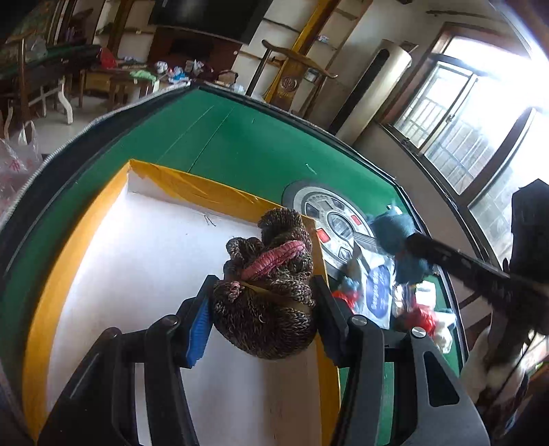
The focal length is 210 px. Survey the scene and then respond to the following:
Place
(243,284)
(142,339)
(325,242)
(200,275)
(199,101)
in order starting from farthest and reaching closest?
(199,101) → (325,242) → (200,275) → (243,284) → (142,339)

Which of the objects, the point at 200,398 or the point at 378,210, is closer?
the point at 200,398

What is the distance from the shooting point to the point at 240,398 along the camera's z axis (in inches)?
4.95

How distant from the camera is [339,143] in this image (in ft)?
2.16

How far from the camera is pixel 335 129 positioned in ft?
6.29

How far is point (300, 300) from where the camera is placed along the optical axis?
91mm

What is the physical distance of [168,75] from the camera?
1622mm

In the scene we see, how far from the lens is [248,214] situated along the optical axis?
23.7 cm

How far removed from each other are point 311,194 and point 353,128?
1.93m

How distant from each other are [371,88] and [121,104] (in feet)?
7.60

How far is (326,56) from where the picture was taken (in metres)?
1.58

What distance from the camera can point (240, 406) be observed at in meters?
0.12

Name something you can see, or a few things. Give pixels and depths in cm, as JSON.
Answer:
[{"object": "green table", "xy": [240, 144], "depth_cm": 37.8}, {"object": "white box", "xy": [144, 268], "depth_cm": 16.1}]

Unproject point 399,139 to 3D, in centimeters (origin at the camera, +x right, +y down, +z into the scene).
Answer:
(125.2, -79.6, 154.9)

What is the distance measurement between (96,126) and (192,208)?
23.2 cm

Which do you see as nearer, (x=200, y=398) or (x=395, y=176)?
(x=200, y=398)

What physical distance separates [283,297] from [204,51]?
2560 millimetres

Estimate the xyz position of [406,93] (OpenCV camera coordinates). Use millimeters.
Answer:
(1439, -1347, 1465)
